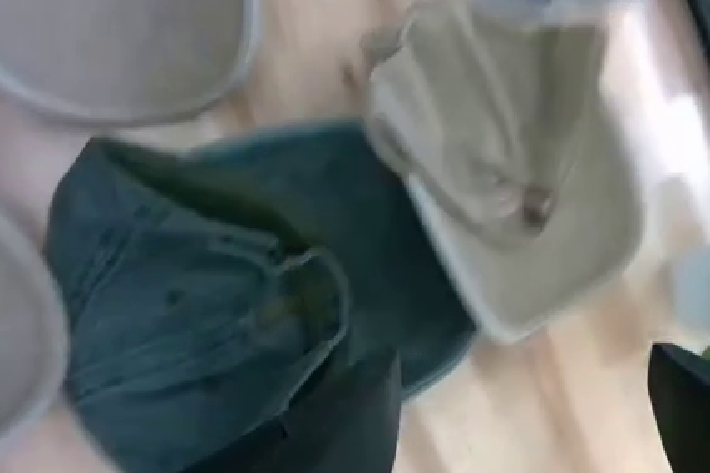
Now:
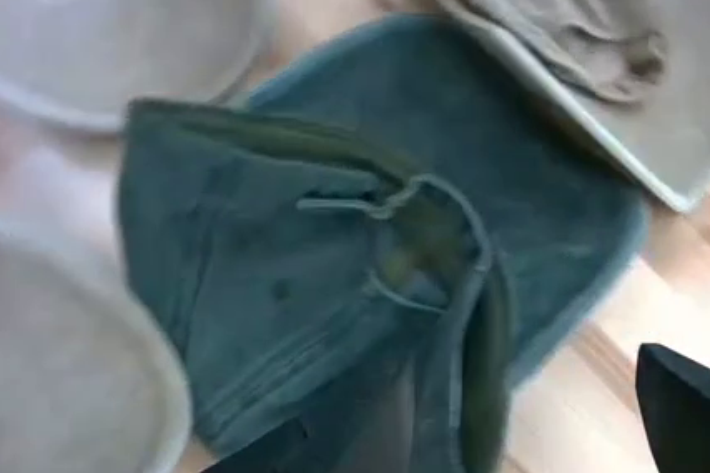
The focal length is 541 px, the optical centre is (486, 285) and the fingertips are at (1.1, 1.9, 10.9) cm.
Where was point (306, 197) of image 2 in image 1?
[218, 240]
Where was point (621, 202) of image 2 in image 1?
[464, 321]
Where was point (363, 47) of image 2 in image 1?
[306, 138]
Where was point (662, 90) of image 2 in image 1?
[538, 239]
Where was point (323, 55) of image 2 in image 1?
[273, 135]
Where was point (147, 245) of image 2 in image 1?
[70, 232]
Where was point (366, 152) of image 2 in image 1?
[282, 218]
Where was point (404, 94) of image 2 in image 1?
[328, 180]
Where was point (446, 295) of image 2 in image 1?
[306, 344]
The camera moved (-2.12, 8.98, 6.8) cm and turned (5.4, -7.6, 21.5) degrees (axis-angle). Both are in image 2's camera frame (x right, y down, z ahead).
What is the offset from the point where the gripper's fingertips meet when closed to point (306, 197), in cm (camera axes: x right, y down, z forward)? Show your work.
Same point in image 1: (218, 240)
Lens distortion: small
Without the rotation = (218, 240) rotated by (-5.4, 7.6, -21.5) degrees = (311, 374)
Shift in y = 374 - 197 = 177 px
Pixels from centre = 374 - 285 = 89 px
Depth = (focal length * move down - pixels from centre * move ahead) / shift = (541 * 8.98 - 89 * 6.8) / 177 = (4858.18 - 605.2) / 177 = 4252.98 / 177 = 24.0 cm
Right of the camera = (x - centre x) * depth / focal length = (306 - 486) * 24.0 / 541 = -8.0 cm
Down from the camera = (y - centre y) * depth / focal length = (197 - 285) * 24.0 / 541 = -3.9 cm
Offset = (right, down, depth) - fingertips = (-8.0, -3.9, 24.0) - (1.1, 1.9, 10.9) = (-9.1, -5.8, 13.1) cm
Between the fingers? no
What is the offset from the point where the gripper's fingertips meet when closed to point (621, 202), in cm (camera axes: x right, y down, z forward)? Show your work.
Same point in image 1: (464, 321)
Lens distortion: small
Without the rotation = (464, 321) rotated by (-5.4, 7.6, -21.5) degrees = (559, 364)
Shift in y = 364 - 202 = 162 px
Pixels from centre = 364 - 285 = 79 px
Depth = (focal length * move down - pixels from centre * move ahead) / shift = (541 * 8.98 - 79 * 6.8) / 162 = (4858.18 - 537.2) / 162 = 4320.98 / 162 = 26.7 cm
Right of the camera = (x - centre x) * depth / focal length = (621 - 486) * 26.7 / 541 = 6.7 cm
Down from the camera = (y - centre y) * depth / focal length = (202 - 285) * 26.7 / 541 = -4.1 cm
Offset = (right, down, depth) - fingertips = (6.7, -4.1, 26.7) - (1.1, 1.9, 10.9) = (5.6, -6.0, 15.8) cm
Between the fingers? no
